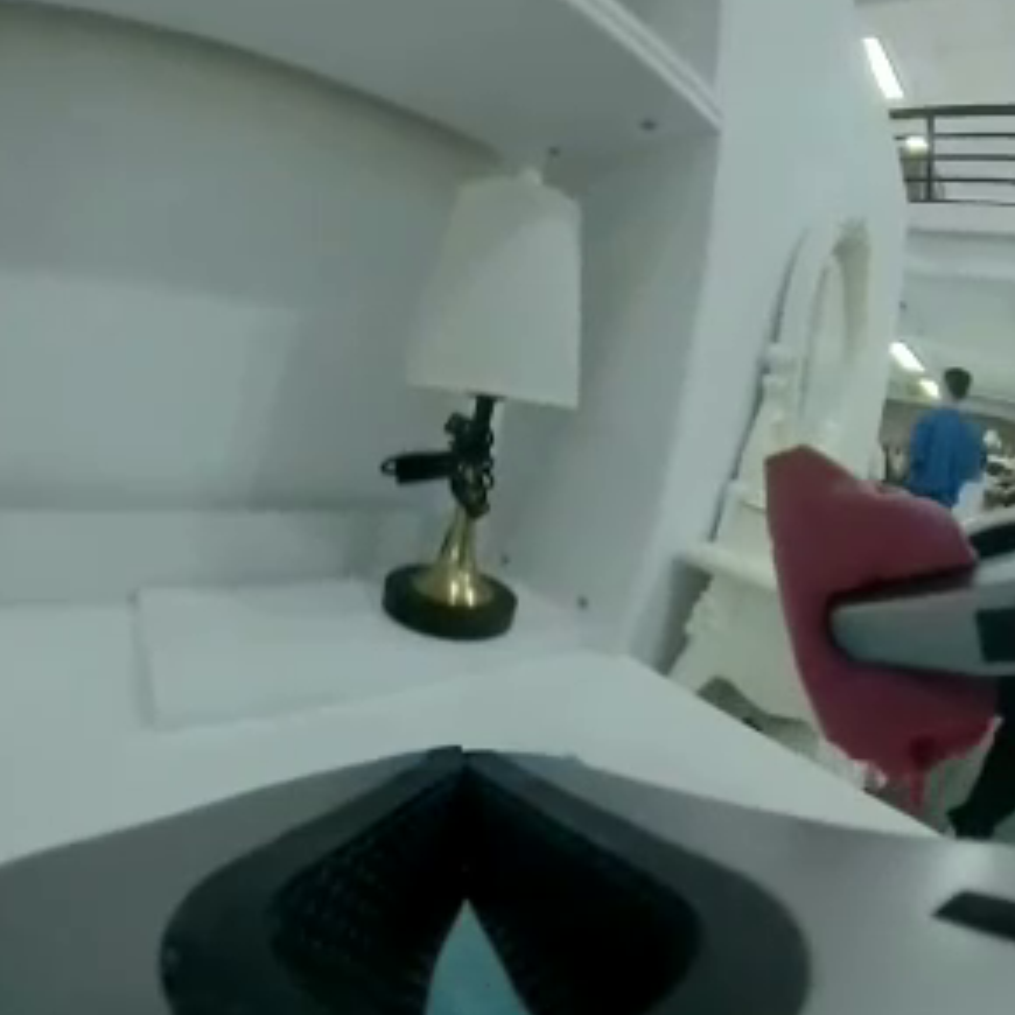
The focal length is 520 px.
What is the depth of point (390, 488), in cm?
60.8
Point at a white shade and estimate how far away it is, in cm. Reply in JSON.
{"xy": [498, 327], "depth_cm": 39.3}
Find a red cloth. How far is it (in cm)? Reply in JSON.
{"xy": [848, 537], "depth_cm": 15.8}
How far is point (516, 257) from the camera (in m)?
0.387
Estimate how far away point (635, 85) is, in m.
0.365
